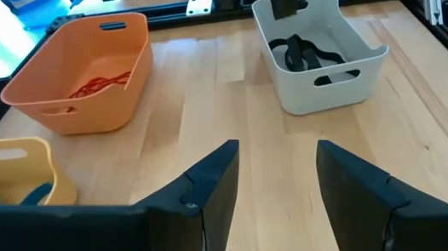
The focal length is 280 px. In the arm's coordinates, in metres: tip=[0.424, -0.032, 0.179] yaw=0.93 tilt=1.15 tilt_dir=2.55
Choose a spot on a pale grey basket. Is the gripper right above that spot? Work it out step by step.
Pale grey basket: pixel (319, 24)
Going straight down, the gripper lands: below the picture
Gap right in the picture ~ 0.086 m
Gap up in the picture ~ 0.372 m
Picture right, in the arm's axes = (cos(yaw), sin(yaw)) = (cos(0.93), sin(0.93)) = (0.598, 0.802)
Picture up, in the arm's axes = (-sin(yaw), cos(yaw)) = (-0.802, 0.598)
Move = gap right * picture right + gap up * picture up = 0.086 * (0.598, 0.802) + 0.372 * (-0.802, 0.598) = (-0.247, 0.291) m
Goal = tip + move = (0.424, -0.032) + (-0.247, 0.291) = (0.177, 0.259) m
Distance to move = sqrt((-0.247)**2 + 0.291**2) = 0.382 m
Lined up (within 0.02 m)? 0.382 >= 0.02, so no
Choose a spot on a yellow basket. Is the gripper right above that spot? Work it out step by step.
Yellow basket: pixel (19, 167)
Going straight down, the gripper lands: below the picture
Gap right in the picture ~ -0.290 m
Gap up in the picture ~ 0.102 m
Picture right, in the arm's axes = (cos(yaw), sin(yaw)) = (cos(0.93), sin(0.93)) = (0.598, 0.802)
Picture up, in the arm's axes = (-sin(yaw), cos(yaw)) = (-0.802, 0.598)
Move = gap right * picture right + gap up * picture up = -0.290 * (0.598, 0.802) + 0.102 * (-0.802, 0.598) = (-0.255, -0.172) m
Goal = tip + move = (0.424, -0.032) + (-0.255, -0.172) = (0.169, -0.204) m
Distance to move = sqrt((-0.255)**2 + (-0.172)**2) = 0.308 m
Lined up (within 0.02 m)? 0.308 >= 0.02, so no
